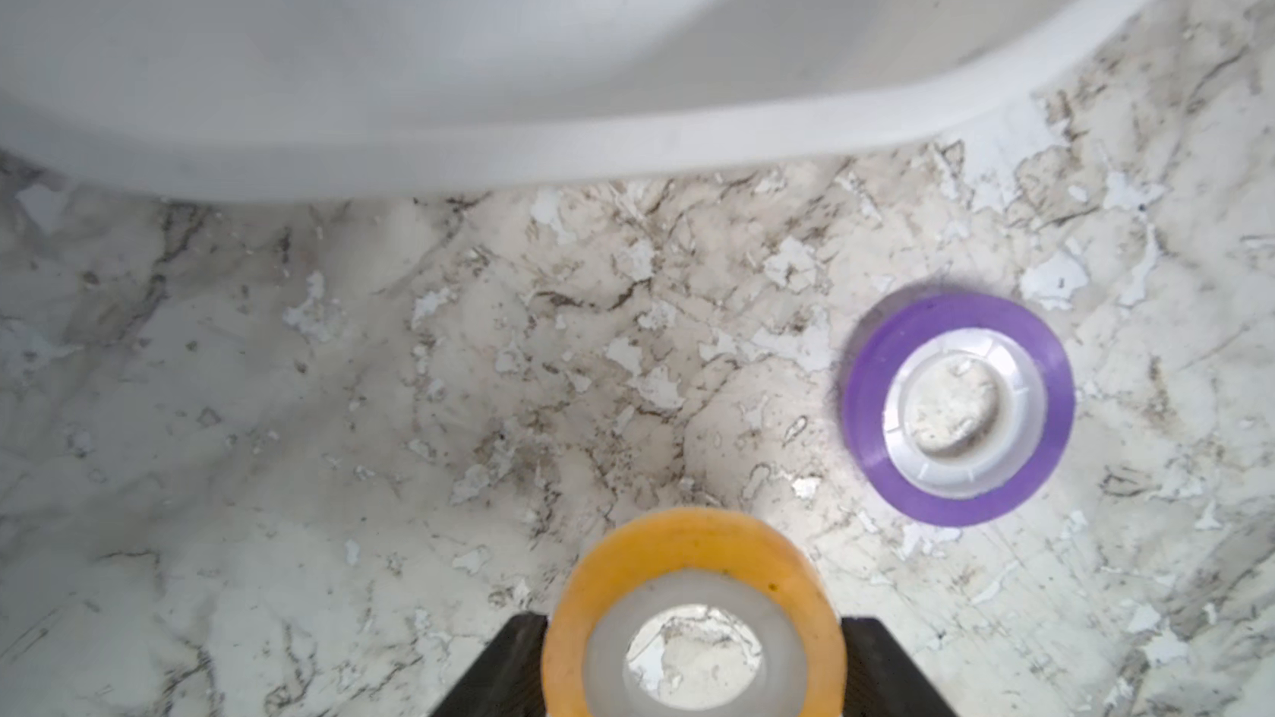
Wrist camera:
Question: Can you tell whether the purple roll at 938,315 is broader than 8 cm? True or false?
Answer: False.

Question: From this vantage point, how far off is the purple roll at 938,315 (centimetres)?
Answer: Around 11.8 cm.

